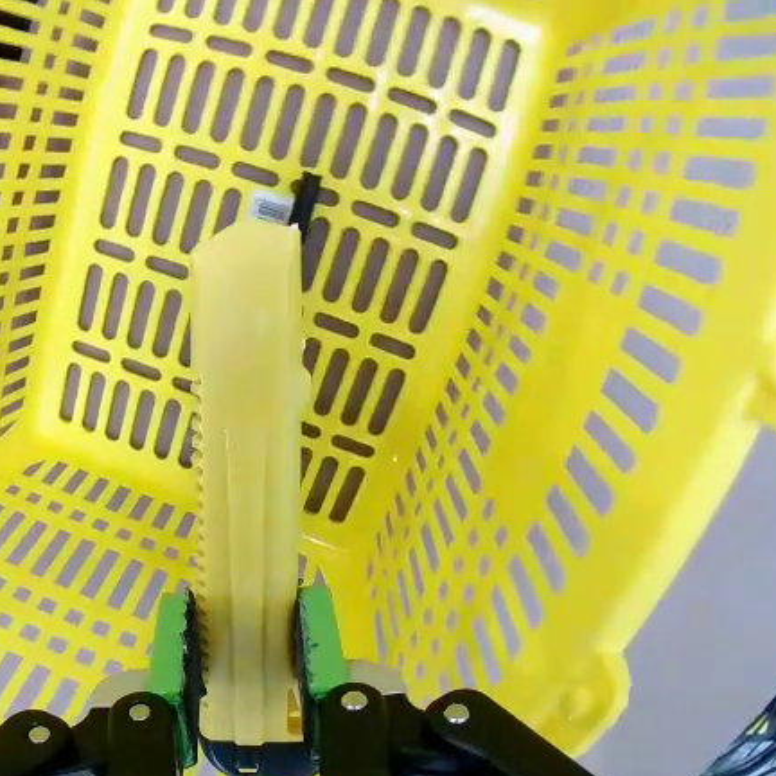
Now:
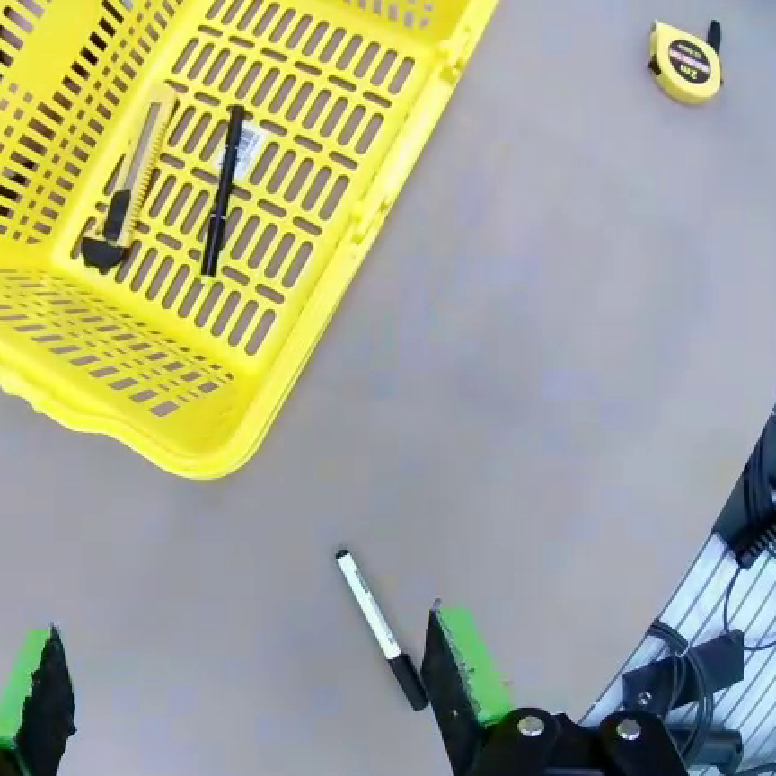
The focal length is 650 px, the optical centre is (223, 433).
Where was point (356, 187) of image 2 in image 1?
[464, 274]
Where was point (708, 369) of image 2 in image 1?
out of view
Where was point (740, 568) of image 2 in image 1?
out of view
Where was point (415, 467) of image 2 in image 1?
hidden
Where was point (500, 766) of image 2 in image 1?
on the gripper
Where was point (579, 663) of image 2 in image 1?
[707, 739]
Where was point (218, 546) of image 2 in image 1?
hidden
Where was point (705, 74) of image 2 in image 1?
out of view
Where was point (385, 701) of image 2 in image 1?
out of view
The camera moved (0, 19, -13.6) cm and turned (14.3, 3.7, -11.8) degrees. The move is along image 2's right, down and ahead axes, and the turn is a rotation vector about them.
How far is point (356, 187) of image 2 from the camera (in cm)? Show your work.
In image 1: (464, 274)
Lens distortion: too large to triangulate
Depth by eye ≈ 41.8 cm
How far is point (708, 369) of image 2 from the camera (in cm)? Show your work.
In image 1: out of view, so can't triangulate
Depth by eye ≈ 38.1 cm
